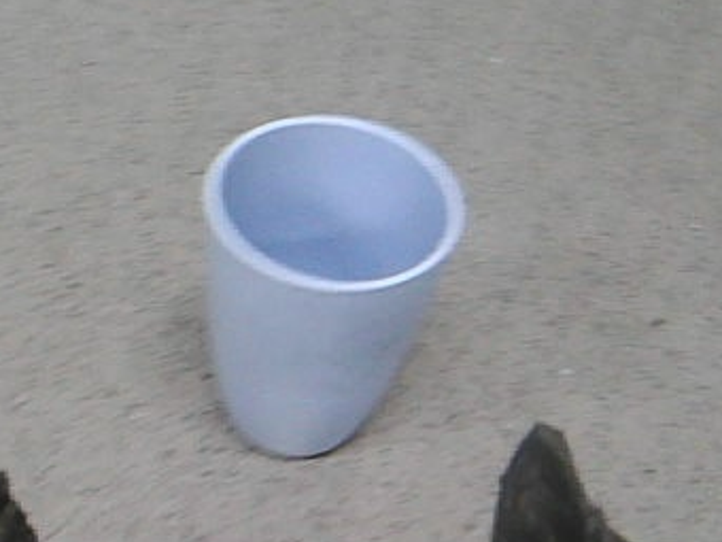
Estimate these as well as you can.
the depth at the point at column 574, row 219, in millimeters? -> 495 mm or so.
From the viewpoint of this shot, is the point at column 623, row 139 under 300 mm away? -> No.
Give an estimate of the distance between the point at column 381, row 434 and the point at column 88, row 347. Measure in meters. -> approx 0.119 m
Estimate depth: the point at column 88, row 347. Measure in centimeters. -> Looks like 39.9 cm.
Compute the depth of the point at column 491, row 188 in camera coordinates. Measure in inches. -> Somewhere near 19.8 in.
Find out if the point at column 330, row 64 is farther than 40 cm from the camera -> Yes.
